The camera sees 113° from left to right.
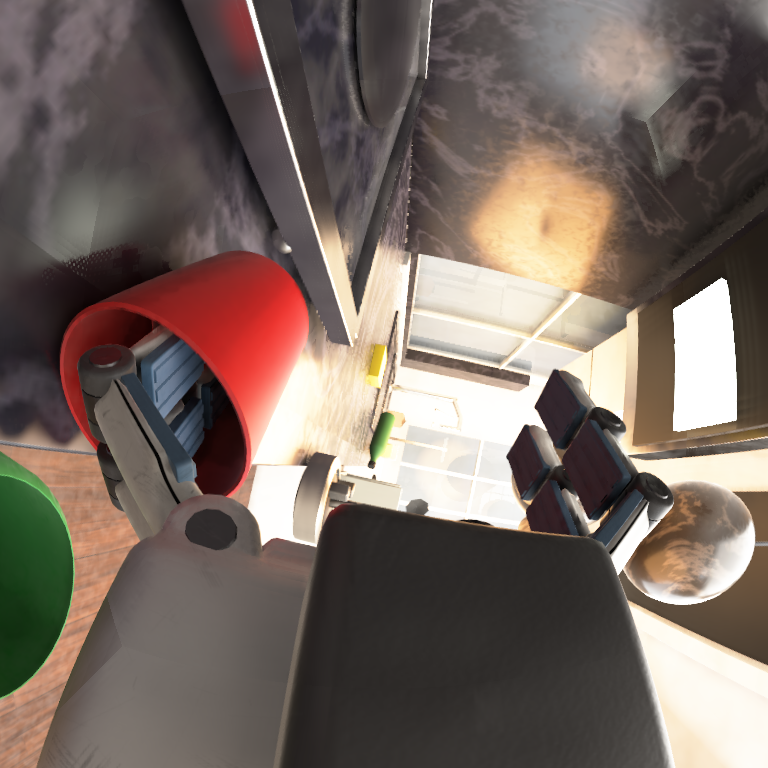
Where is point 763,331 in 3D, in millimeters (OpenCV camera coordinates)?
(740, -102, 492)

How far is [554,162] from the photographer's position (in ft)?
2.58

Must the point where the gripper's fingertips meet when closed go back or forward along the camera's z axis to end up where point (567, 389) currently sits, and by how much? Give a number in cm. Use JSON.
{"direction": "back", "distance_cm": 1.9}

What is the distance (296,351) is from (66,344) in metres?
0.08

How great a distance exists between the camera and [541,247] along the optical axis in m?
1.15

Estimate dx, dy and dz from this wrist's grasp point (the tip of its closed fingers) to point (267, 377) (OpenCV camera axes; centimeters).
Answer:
(-3.7, 0.0, -3.9)

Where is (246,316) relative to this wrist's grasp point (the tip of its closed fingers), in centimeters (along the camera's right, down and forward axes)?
(-4.3, -1.8, -4.1)

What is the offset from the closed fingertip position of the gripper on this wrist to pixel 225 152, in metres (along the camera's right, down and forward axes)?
(-0.080, -0.112, 0.006)

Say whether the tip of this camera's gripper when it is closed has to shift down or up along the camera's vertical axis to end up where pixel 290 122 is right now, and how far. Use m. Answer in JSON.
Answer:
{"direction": "up", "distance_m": 0.107}

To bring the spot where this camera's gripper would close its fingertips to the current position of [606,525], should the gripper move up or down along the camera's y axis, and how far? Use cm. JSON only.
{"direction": "down", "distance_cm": 3.3}

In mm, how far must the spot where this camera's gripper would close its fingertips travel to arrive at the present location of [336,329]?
243

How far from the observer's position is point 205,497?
0.05 m

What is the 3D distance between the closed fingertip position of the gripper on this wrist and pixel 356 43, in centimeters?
25.4

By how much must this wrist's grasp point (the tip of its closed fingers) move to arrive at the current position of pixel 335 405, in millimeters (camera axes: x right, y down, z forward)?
(-82, 37, 483)

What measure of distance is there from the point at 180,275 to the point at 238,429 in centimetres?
6.4

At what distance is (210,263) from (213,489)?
0.255 feet

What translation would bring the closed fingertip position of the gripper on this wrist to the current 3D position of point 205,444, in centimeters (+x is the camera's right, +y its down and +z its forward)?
(-7.2, 2.5, -1.1)

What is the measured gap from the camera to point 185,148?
0.414 ft

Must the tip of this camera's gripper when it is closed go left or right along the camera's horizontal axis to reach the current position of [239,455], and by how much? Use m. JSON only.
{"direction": "left", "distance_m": 0.052}

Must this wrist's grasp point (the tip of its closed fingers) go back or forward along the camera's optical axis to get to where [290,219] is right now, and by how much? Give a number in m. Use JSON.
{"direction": "forward", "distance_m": 0.052}
